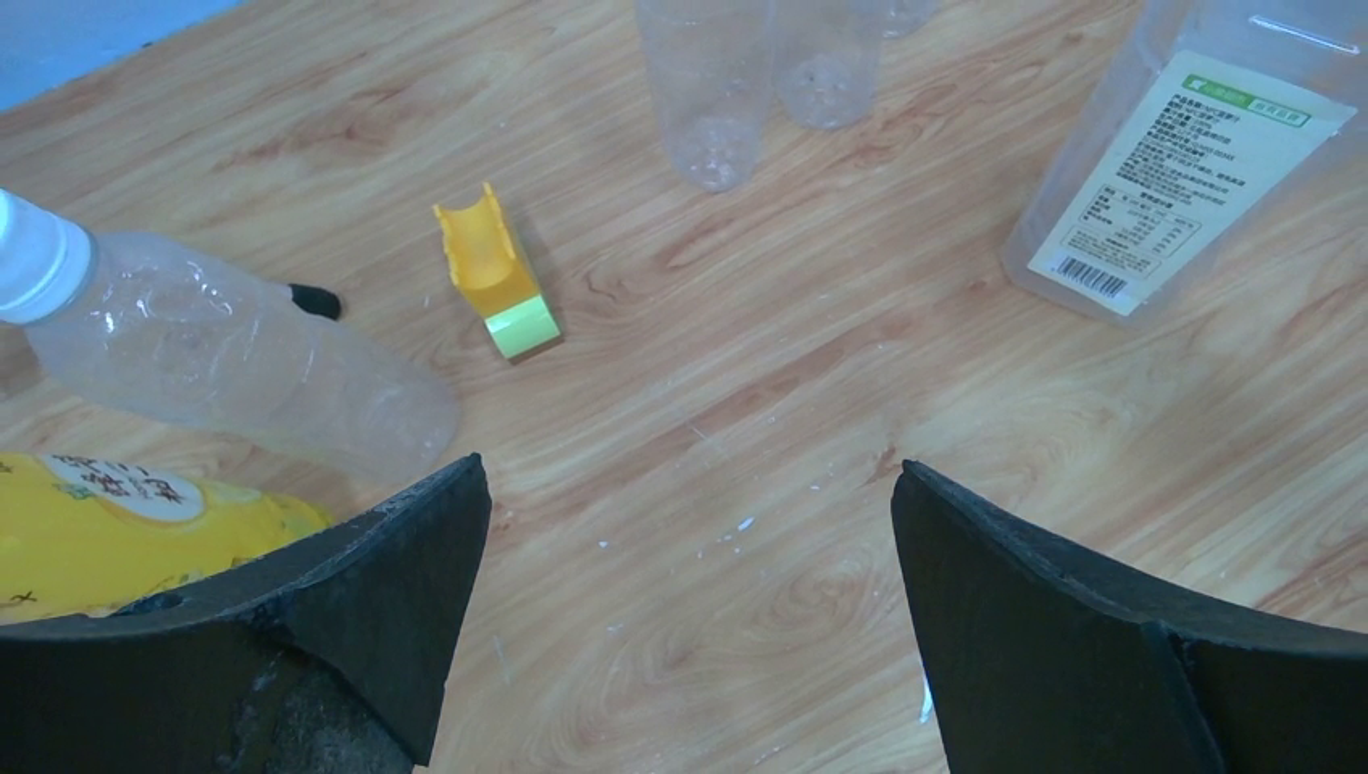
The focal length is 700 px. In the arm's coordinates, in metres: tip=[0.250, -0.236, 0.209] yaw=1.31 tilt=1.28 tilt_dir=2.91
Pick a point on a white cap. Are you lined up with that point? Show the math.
White cap: pixel (44, 242)
Going straight down, the gripper lands at: (732, 585)
Gap right in the image ≈ -0.170 m
Gap up in the image ≈ 0.063 m
Image right, in the arm's axes = (cos(yaw), sin(yaw)) = (cos(1.31), sin(1.31)) = (0.258, 0.966)
Image up, in the arm's axes = (-sin(yaw), cos(yaw)) = (-0.966, 0.258)
Move = gap right × image right + gap up × image up = -0.170 × (0.258, 0.966) + 0.063 × (-0.966, 0.258) = (-0.105, -0.148) m
Target = tip + move = (0.250, -0.236) + (-0.105, -0.148) = (0.145, -0.384) m
Length of the move = √((-0.105)² + (-0.148)²) = 0.181 m
Lined up (within 0.02 m)? 0.181 ≥ 0.02, so no
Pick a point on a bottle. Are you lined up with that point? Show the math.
Bottle: pixel (183, 342)
Going straight down, the gripper lands at: (732, 585)
Gap right in the image ≈ -0.161 m
Gap up in the image ≈ 0.053 m
Image right, in the arm's axes = (cos(yaw), sin(yaw)) = (cos(1.31), sin(1.31)) = (0.258, 0.966)
Image up, in the arm's axes = (-sin(yaw), cos(yaw)) = (-0.966, 0.258)
Move = gap right × image right + gap up × image up = -0.161 × (0.258, 0.966) + 0.053 × (-0.966, 0.258) = (-0.093, -0.142) m
Target = tip + move = (0.250, -0.236) + (-0.093, -0.142) = (0.157, -0.378) m
Length of the move = √((-0.093)² + (-0.142)²) = 0.170 m
Lined up (within 0.02 m)? 0.170 ≥ 0.02, so no
